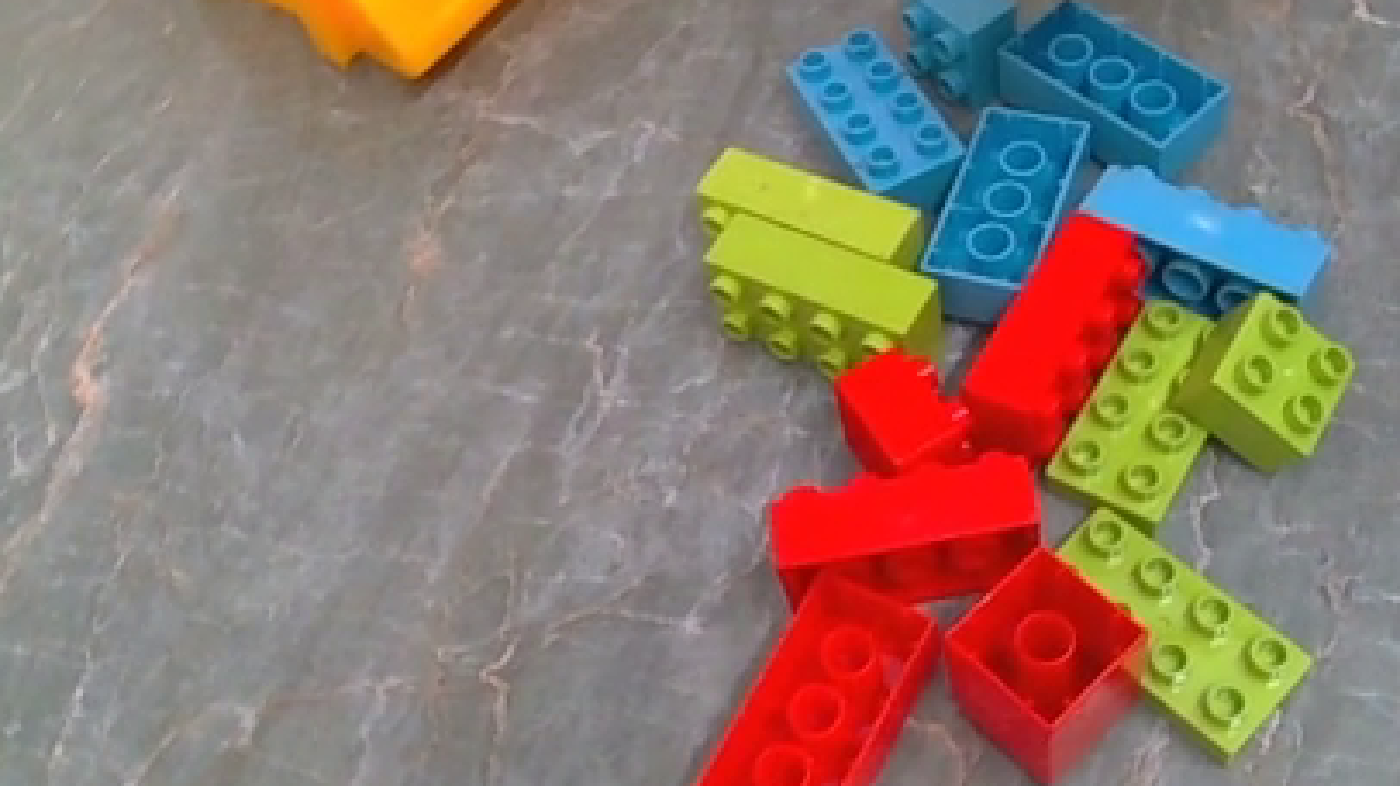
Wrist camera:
Guess the length of the blue lego at (1084, 67). [mm]
The estimated length of the blue lego at (1084, 67) is 69 millimetres.
camera to the blue lego at (1084, 67) distance pls
[mm]
The photo places the blue lego at (1084, 67) at a depth of 408 millimetres.
Estimate the camera's range to the lime green brick at (1222, 670). [mm]
The z-distance from the camera to the lime green brick at (1222, 670) is 317 millimetres.
